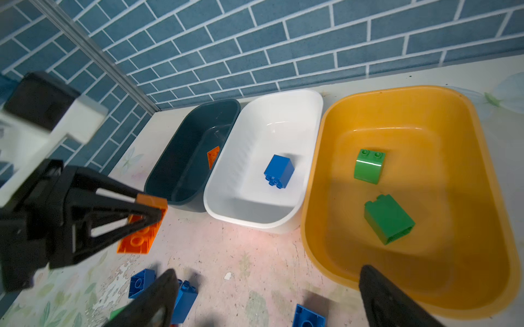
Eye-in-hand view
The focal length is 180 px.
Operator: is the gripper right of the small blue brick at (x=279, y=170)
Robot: no
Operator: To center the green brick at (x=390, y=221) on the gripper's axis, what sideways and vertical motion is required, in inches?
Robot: right: 5.5 inches, down: 2.0 inches
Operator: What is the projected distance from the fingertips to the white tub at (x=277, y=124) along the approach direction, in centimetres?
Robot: 33.8 centimetres
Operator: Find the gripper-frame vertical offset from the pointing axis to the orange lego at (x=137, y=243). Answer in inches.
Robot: down: 2.3 inches
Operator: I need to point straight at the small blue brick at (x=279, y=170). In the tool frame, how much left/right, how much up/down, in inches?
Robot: right: 1.0 inches, down: 1.9 inches
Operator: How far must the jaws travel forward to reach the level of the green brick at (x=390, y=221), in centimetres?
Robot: 9.5 centimetres
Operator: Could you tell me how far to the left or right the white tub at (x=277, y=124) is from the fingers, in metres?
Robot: right: 0.029 metres
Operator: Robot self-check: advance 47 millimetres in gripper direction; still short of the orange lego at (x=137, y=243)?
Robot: yes
